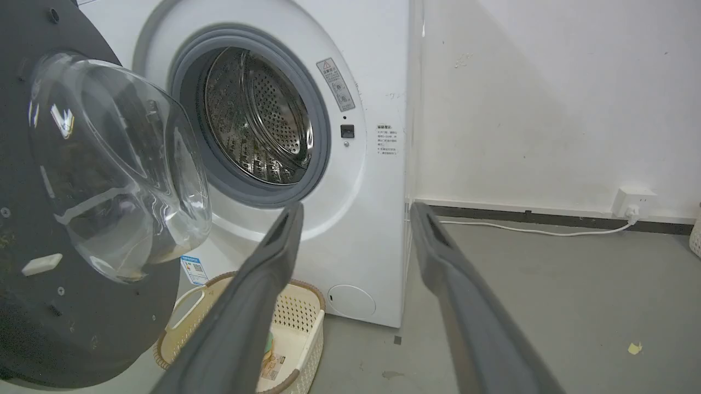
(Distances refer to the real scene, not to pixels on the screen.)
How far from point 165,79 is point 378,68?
0.41 metres

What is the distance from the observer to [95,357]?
0.801ft

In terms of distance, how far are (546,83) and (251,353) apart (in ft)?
3.20

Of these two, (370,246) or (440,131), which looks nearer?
(370,246)

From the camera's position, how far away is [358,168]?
18.28 inches

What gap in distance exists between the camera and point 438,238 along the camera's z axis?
0.294 ft

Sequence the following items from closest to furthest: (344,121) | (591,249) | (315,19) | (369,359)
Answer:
1. (315,19)
2. (344,121)
3. (369,359)
4. (591,249)

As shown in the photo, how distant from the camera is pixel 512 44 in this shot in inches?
28.82

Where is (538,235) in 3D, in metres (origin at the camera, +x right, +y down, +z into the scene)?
(0.647, 0.142, 0.899)

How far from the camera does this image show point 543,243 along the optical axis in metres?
0.86

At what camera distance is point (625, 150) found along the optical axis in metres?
0.77

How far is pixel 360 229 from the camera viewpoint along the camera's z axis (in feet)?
1.65

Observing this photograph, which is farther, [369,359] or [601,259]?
[601,259]

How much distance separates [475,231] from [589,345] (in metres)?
0.45

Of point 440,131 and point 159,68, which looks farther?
point 440,131

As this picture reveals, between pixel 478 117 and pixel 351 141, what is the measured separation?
0.59 meters

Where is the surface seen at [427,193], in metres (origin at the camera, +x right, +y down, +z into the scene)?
(0.301, -0.002, 1.020)

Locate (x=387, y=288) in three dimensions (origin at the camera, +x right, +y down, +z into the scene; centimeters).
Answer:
(8.2, 19.8, 56.0)

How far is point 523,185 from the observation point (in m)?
0.90

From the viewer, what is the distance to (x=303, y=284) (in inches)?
23.10

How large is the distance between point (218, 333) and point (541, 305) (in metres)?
0.84

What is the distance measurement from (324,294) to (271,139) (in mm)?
540

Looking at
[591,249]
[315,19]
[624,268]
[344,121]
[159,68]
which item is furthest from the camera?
[591,249]
